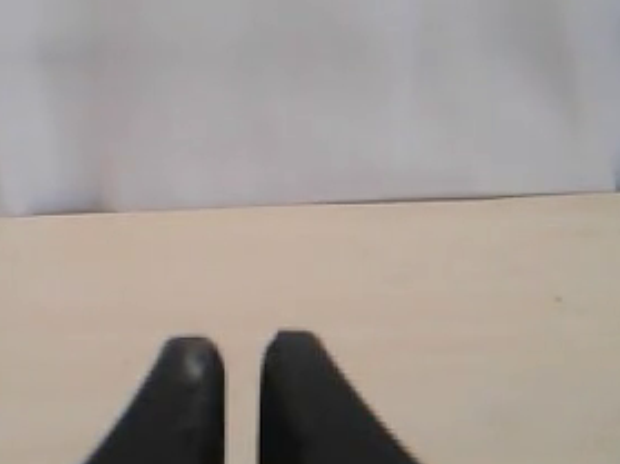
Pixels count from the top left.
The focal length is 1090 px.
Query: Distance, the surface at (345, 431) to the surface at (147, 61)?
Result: 60.0cm
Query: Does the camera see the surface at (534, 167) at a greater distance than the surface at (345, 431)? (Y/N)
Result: Y
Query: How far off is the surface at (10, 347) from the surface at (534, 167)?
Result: 36.7cm
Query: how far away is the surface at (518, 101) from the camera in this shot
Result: 71.8cm
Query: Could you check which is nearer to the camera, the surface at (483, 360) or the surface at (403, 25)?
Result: The surface at (483, 360)
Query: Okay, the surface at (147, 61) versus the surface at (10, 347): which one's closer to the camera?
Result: The surface at (10, 347)
